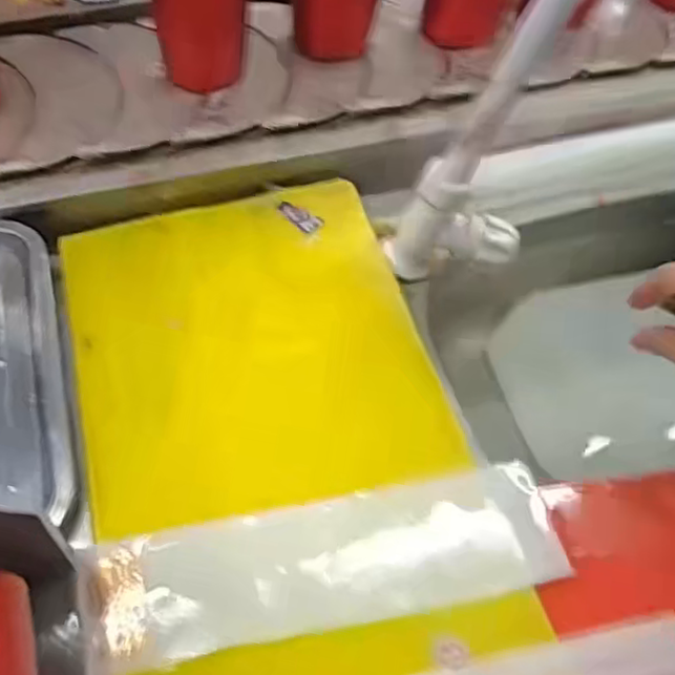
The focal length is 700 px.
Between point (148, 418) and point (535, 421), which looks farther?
point (535, 421)

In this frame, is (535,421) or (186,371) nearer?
(186,371)

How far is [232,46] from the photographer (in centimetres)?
60.2

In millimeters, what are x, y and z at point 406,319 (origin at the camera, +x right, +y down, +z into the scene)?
(48, -14, 522)

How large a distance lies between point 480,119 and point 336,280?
157 millimetres

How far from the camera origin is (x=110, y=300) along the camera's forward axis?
0.507 meters

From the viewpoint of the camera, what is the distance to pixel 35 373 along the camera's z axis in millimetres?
464

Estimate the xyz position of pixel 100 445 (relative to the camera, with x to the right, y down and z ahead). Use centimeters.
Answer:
(-15.5, 6.9, 44.6)

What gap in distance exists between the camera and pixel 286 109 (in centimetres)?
61.4

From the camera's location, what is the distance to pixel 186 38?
57.9 cm

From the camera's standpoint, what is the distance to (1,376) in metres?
0.462

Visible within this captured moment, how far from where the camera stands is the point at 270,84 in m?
0.626

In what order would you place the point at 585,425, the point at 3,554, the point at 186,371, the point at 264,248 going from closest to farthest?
the point at 3,554 < the point at 186,371 < the point at 264,248 < the point at 585,425

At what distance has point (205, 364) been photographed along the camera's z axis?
485 mm

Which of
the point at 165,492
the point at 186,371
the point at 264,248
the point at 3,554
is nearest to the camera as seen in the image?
the point at 3,554

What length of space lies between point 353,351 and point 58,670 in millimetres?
269

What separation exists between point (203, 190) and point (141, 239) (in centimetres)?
6.9

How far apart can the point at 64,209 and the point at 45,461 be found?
218 millimetres

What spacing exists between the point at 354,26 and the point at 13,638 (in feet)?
1.790

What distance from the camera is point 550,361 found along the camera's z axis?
666 mm

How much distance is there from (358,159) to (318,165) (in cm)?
3.4

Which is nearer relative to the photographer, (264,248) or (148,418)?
(148,418)

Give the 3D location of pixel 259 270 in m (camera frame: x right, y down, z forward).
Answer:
(-0.062, -0.053, 0.535)
